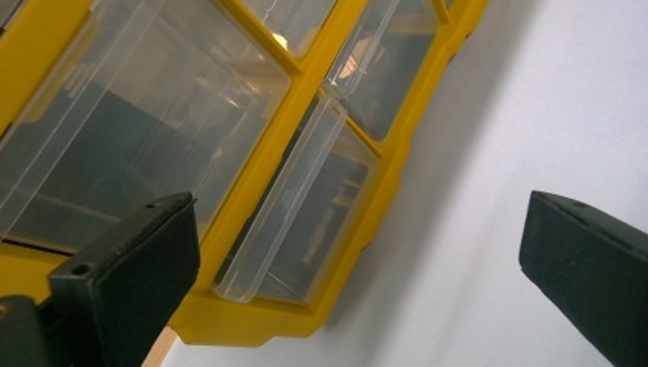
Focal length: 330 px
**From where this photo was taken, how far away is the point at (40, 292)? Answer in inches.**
That's 4.2 in.

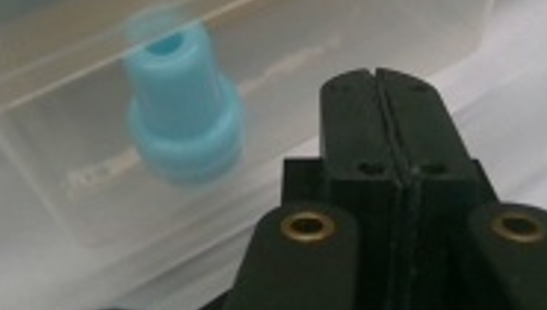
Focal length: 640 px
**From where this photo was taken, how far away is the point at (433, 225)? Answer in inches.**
That's 3.1 in.

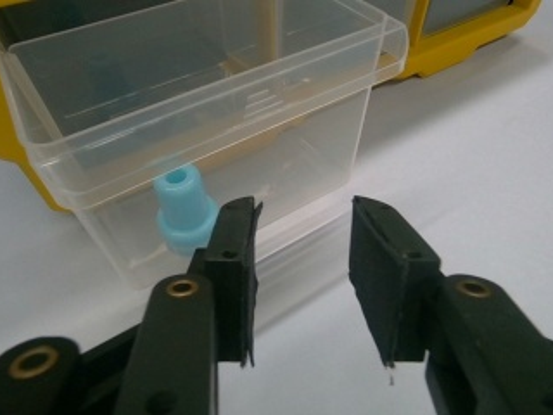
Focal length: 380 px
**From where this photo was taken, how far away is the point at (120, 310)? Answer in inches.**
That's 6.7 in.

